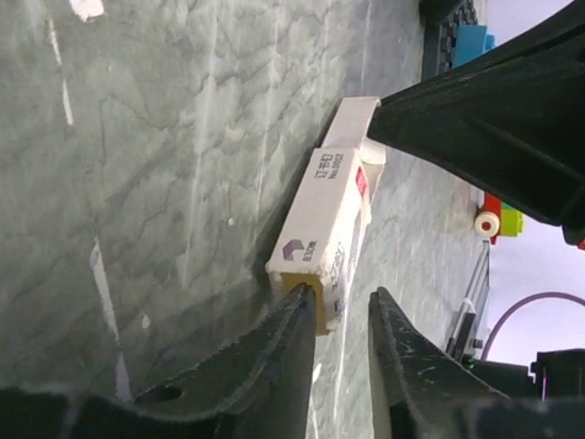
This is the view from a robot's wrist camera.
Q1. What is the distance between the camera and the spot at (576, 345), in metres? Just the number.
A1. 0.684

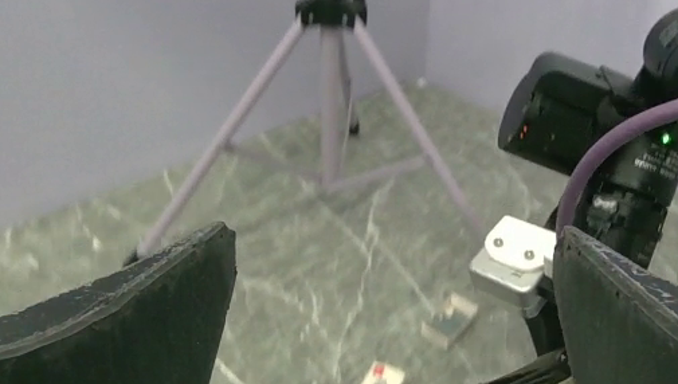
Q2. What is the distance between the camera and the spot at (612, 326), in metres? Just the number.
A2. 0.099

